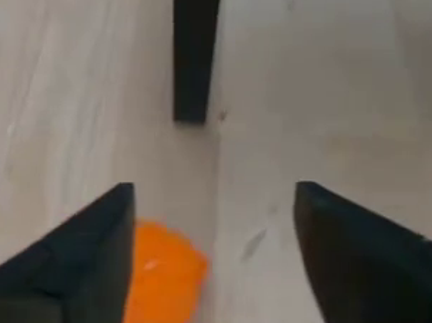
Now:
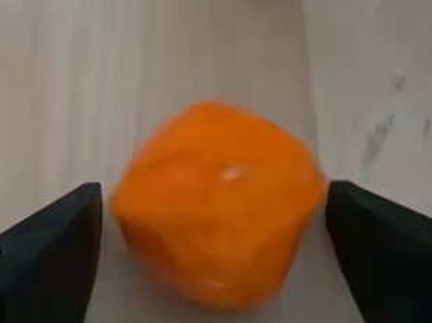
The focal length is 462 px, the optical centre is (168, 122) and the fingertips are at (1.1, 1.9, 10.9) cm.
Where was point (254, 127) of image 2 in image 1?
[166, 241]
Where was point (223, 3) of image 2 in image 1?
[167, 146]
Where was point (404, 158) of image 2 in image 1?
[267, 260]
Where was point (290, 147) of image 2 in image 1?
[193, 250]
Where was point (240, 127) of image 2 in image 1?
[158, 240]
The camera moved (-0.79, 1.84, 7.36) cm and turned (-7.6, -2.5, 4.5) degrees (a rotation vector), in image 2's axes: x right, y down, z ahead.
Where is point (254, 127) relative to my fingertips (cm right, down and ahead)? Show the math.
In image 1: (166, 241)
Lens distortion: small
Without the rotation = (166, 241) rotated by (7.6, 2.5, -4.5) degrees = (193, 177)
Parallax in x = 193 - 254 = -61 px
Pixels from centre = 193 - 168 = 25 px
Depth = (focal length · move right - pixels from centre · move ahead) / parallax = (462 · (-0.79) - 25 · 7.36) / (-61) = (-364.98 - 184) / (-61) = -548.98 / (-61) = 9.0 cm
Right of the camera = (x - centre x) · depth / focal length = (254 - 168) · 9.0 / 462 = 1.7 cm
Down from the camera = (y - centre y) · depth / focal length = (127 - 122) · 9.0 / 462 = 0.1 cm
From the fingertips = (right, down, depth) - fingertips = (1.7, 0.1, 9.0) - (1.1, 1.9, 10.9) = (0.6, -1.8, -1.9) cm
Between the fingers? no
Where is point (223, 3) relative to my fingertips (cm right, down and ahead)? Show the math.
In image 1: (167, 146)
Lens distortion: small
Without the rotation = (167, 146) rotated by (7.6, 2.5, -4.5) degrees = (187, 84)
Parallax in y = 84 - 3 = 81 px
Pixels from centre = 84 - 122 = -38 px
Depth = (focal length · move down - pixels from centre · move ahead) / parallax = (462 · 1.84 - (-38) · 7.36) / 81 = (850.08 - (-279.68)) / 81 = 1129.76 / 81 = 13.9 cm
Right of the camera = (x - centre x) · depth / focal length = (223 - 168) · 13.9 / 462 = 1.7 cm
Down from the camera = (y - centre y) · depth / focal length = (3 - 122) · 13.9 / 462 = -3.6 cm
From the fingertips = (right, down, depth) - fingertips = (1.7, -3.6, 13.9) - (1.1, 1.9, 10.9) = (0.6, -5.5, 3.0) cm
Between the fingers? no
